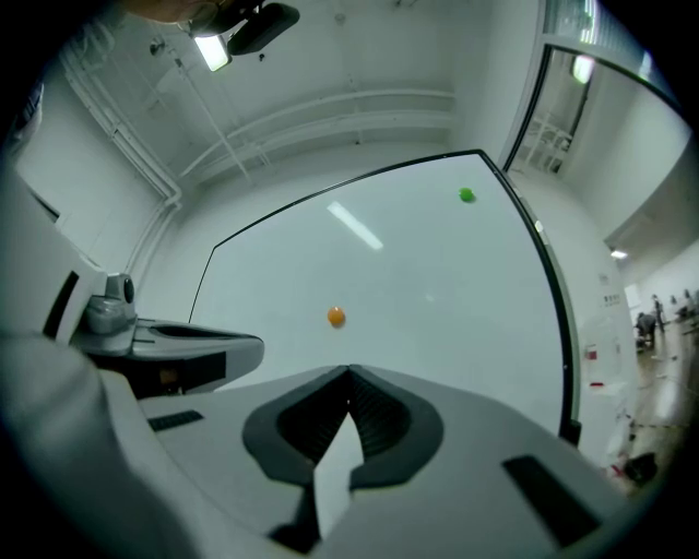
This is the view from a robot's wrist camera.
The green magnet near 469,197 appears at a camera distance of twenty-six centimetres.
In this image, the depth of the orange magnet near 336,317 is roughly twenty-eight centimetres.
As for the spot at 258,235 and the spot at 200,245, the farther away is the spot at 200,245.
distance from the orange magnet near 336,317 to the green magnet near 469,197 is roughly thirty-three centimetres
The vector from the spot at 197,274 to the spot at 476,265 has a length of one hundred ninety-two centimetres.
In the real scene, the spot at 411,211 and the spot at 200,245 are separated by two hundred ten centimetres, point to point.
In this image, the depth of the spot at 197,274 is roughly one hundred twenty-two centimetres.
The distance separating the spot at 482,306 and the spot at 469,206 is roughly nineteen centimetres.
